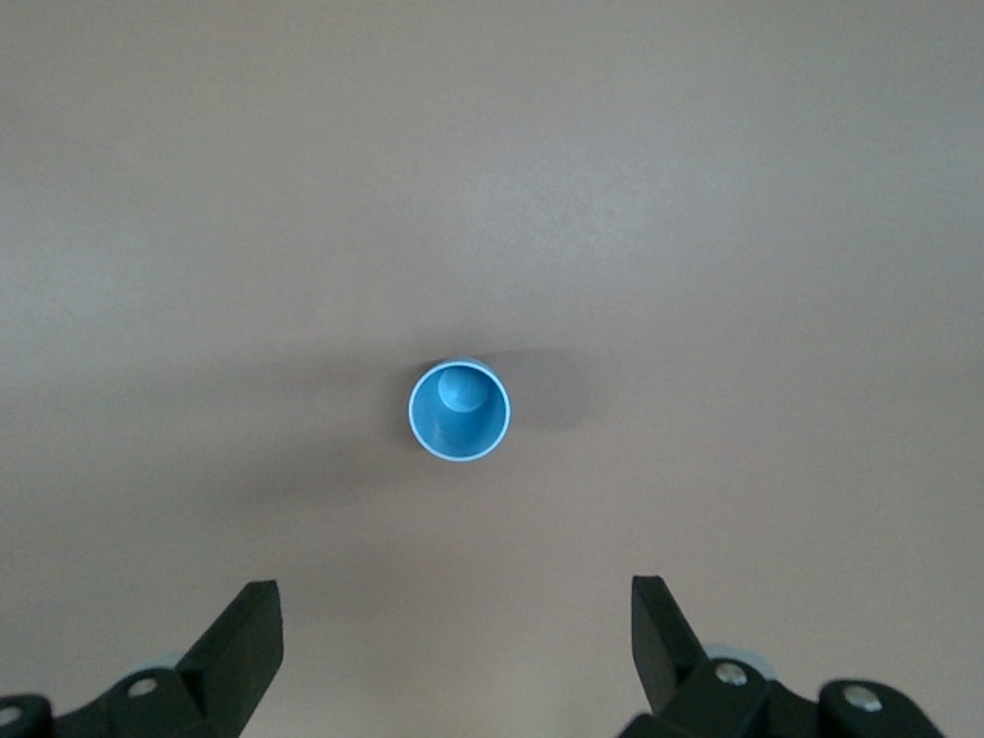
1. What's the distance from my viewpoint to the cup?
55.9 centimeters
